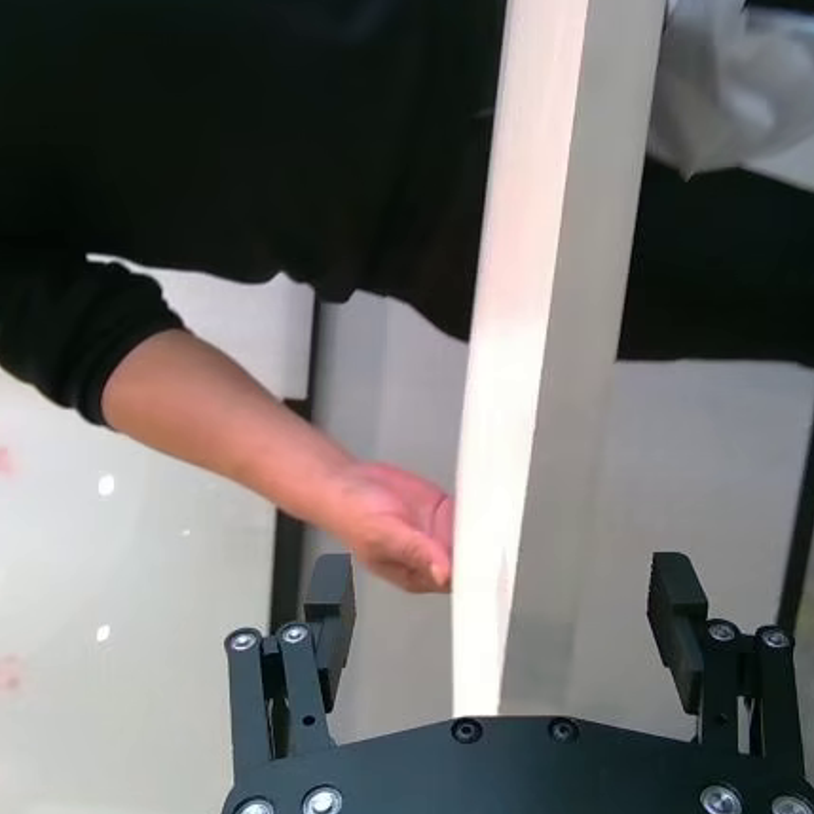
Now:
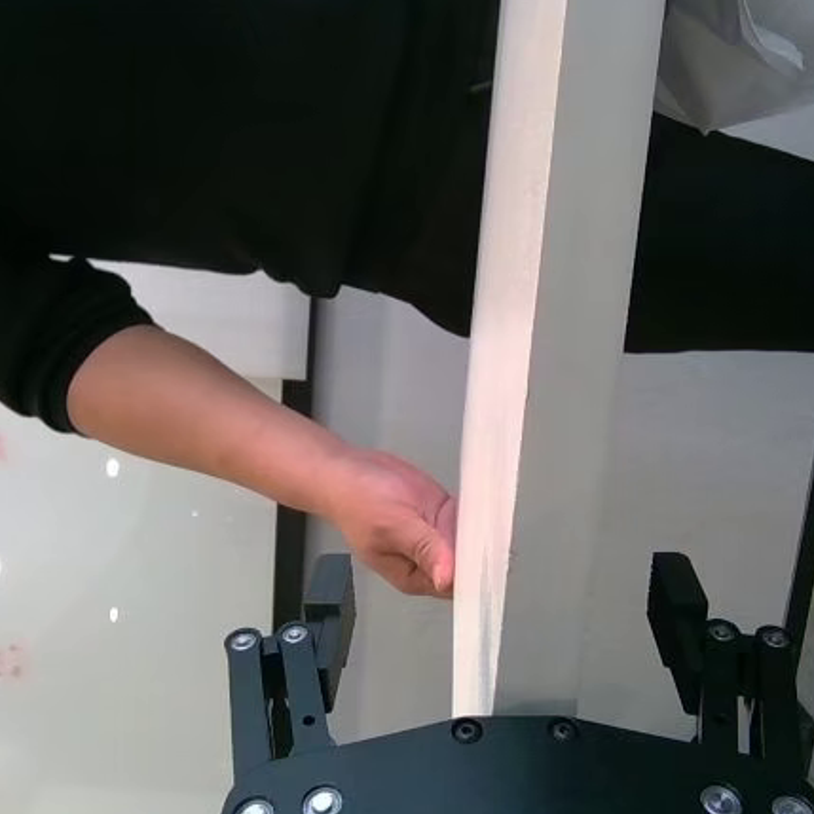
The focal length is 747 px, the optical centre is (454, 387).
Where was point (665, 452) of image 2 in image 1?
[655, 475]
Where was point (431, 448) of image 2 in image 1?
[427, 467]
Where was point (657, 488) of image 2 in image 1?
[647, 510]
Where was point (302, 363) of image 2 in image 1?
[303, 382]
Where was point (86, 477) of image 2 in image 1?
[84, 491]
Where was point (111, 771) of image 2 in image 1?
[101, 785]
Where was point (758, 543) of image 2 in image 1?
[745, 566]
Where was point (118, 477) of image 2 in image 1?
[112, 494]
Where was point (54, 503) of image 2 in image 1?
[54, 516]
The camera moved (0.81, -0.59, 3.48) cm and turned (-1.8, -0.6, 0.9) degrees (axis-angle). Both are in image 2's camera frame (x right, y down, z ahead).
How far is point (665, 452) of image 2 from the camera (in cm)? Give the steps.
In image 1: (655, 475)
Lens distortion: small
Without the rotation = (655, 475) rotated by (1.8, 0.6, -0.9) degrees = (664, 448)
Parallax in y = 448 - 452 = -4 px, too small to triangulate
Depth by eye: about 140.5 cm
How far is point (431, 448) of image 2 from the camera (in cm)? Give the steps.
In image 1: (427, 467)
Lens distortion: small
Without the rotation = (427, 467) rotated by (1.8, 0.6, -0.9) degrees = (436, 444)
Parallax in x = 436 - 431 = 5 px, too small to triangulate
Depth by eye: about 137.2 cm
